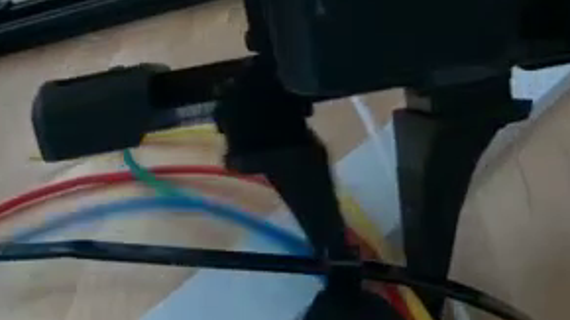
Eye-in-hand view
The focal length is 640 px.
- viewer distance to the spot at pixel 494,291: 211 mm
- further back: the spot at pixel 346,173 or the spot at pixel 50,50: the spot at pixel 50,50
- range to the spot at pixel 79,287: 273 mm
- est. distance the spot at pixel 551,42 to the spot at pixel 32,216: 262 mm
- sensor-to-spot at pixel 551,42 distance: 179 mm
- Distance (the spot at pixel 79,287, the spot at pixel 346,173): 126 mm
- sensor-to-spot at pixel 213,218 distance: 287 mm
